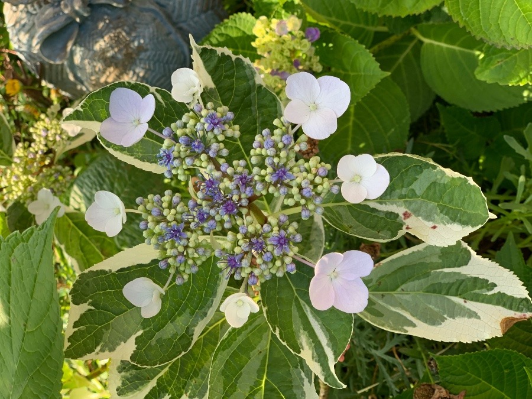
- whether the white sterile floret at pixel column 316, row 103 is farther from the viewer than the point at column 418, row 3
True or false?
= False.
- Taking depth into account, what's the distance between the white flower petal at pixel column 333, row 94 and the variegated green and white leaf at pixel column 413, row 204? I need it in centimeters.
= 7.8
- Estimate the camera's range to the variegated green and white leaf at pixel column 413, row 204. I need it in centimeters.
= 41.6
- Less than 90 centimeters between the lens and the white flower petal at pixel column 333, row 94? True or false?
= True.
